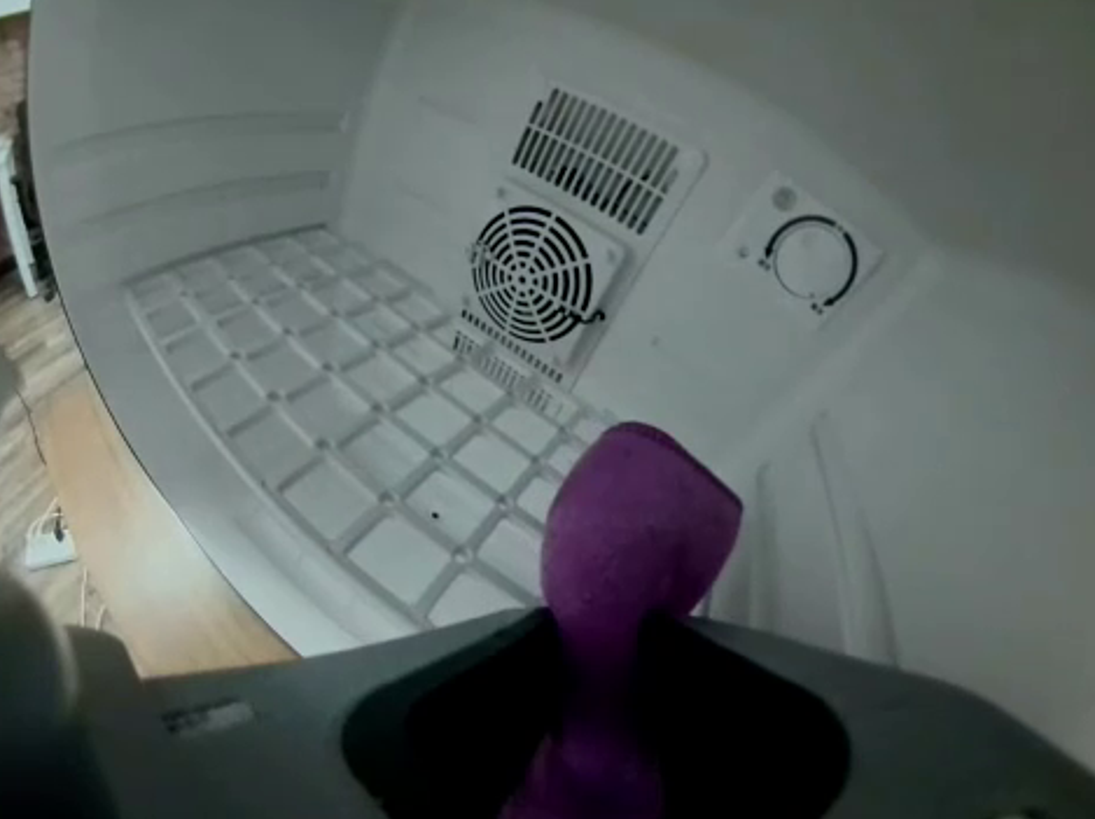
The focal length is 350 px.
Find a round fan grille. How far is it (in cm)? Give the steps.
Location: (538, 274)
Endpoints: (533, 206), (533, 344)
Apparent size = 344 - 206 = 138 px
Actual size ≈ 7.9 cm
Depth = focal length * actual size / apparent size = 350 * 7.9 / 138 = 20.0 cm
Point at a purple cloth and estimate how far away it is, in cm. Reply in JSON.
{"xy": [617, 619], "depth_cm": 9.6}
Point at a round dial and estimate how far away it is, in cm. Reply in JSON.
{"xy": [811, 264], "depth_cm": 14.5}
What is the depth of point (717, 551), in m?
0.106
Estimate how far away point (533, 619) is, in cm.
8.6
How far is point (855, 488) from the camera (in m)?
0.119
